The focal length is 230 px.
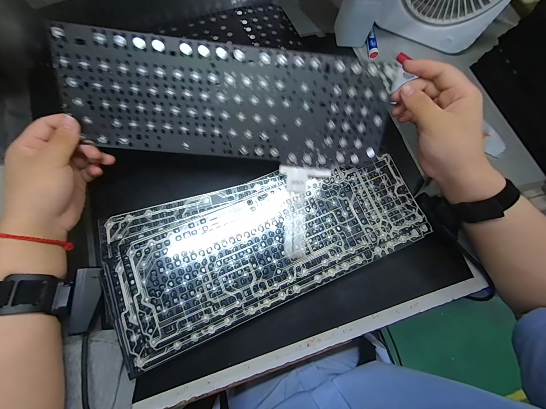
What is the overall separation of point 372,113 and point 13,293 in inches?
16.26

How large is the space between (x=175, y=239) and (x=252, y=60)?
8.79 inches

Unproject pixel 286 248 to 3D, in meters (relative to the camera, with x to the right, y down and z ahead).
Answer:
(0.017, 0.054, 0.283)

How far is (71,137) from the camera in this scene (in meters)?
0.255

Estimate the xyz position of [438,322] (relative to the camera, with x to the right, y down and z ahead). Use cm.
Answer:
(33.8, 24.1, 46.9)

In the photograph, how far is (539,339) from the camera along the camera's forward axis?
243 millimetres

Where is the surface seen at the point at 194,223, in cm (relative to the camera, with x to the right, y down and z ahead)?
(-9.6, 2.4, 28.2)

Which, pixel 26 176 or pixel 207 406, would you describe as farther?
pixel 207 406

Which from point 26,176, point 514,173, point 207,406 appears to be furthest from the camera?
point 207,406

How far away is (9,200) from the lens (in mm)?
228

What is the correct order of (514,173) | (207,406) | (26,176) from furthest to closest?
(207,406), (514,173), (26,176)

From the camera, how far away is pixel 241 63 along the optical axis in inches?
10.05

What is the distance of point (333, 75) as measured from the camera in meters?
0.261

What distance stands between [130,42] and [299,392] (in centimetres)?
47.2

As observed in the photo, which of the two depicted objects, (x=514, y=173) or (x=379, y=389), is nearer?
(x=379, y=389)

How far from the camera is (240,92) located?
26.4cm

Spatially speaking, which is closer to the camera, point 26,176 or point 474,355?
point 26,176

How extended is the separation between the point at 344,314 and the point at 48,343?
324 mm

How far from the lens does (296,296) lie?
0.270 m

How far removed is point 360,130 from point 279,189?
12.3 centimetres

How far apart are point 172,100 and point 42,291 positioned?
236 mm

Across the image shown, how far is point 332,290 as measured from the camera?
0.297 metres

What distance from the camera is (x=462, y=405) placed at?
0.202m
